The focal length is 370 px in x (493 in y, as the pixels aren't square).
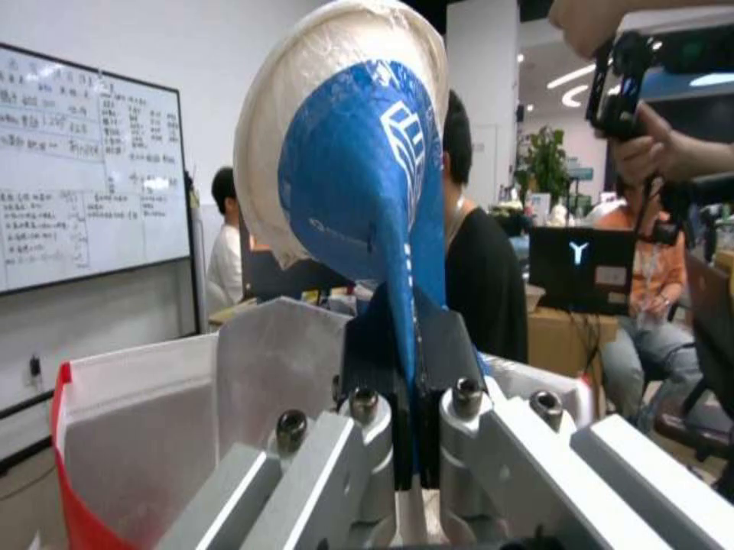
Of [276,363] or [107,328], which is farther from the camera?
[107,328]

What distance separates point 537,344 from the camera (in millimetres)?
1421

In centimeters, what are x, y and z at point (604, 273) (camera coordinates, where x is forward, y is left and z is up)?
(136.7, -88.2, 1.4)

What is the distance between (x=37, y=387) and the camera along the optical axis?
2091mm

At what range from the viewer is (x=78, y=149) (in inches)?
79.56

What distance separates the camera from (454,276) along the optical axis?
3.356 feet

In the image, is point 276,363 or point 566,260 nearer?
point 276,363

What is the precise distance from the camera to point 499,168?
5.074 meters

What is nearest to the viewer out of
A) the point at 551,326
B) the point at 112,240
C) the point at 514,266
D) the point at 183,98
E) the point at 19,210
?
the point at 514,266

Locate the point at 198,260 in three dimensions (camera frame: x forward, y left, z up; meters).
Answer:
(2.728, 1.238, 0.095)

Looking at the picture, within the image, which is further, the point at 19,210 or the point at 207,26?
the point at 207,26

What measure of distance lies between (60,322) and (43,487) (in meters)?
0.681

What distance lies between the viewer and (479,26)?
503.5cm

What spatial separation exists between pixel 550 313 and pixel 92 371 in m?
1.480

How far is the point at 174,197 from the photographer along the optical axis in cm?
257.9

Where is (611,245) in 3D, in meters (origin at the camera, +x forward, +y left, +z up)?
(1.340, -0.890, 0.089)

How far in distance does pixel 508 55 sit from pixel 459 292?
4832mm

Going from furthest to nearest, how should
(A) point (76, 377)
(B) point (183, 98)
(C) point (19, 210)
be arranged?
(B) point (183, 98) → (C) point (19, 210) → (A) point (76, 377)

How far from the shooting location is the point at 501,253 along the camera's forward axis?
100.2cm

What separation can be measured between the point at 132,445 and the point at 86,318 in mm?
2562

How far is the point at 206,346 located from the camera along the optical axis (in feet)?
0.984

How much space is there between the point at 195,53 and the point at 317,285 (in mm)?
2227

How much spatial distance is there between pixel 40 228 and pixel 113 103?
0.685 meters
